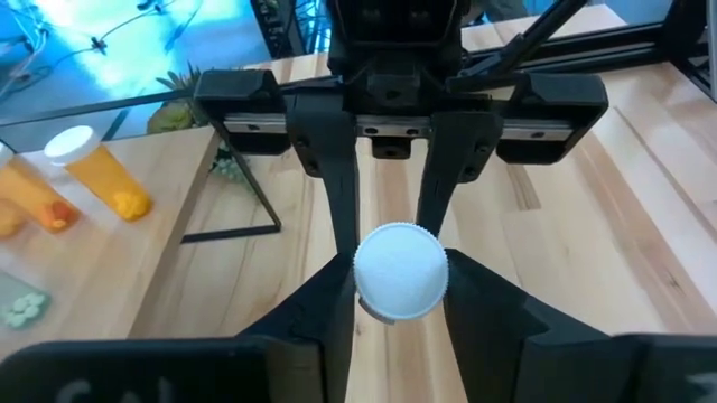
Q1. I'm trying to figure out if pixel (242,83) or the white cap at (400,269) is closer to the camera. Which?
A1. the white cap at (400,269)

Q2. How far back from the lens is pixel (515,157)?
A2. about 0.196 m

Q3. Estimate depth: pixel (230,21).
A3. about 2.911 m

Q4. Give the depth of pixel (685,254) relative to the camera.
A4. about 0.310 m

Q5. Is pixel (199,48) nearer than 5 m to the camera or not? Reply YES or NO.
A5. YES

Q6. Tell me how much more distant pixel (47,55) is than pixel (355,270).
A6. about 2.998 m

